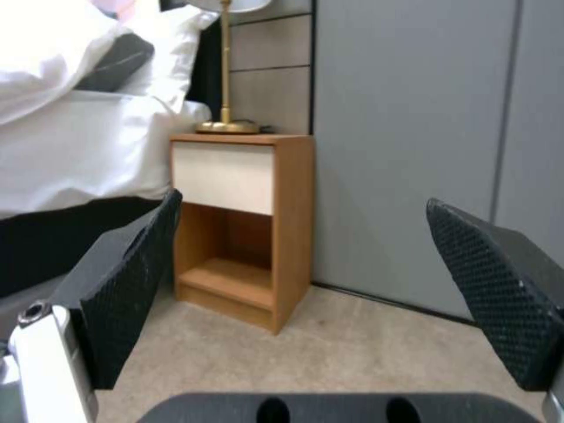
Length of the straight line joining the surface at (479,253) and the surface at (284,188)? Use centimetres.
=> Approx. 72 cm.
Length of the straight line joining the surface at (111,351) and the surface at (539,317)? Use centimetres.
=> Approx. 11 cm.
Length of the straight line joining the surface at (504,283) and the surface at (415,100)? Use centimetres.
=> Approx. 91 cm.
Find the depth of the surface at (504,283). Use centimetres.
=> Approx. 8 cm.
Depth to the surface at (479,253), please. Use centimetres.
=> Approx. 9 cm.
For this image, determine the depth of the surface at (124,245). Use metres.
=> Approx. 0.09 m.
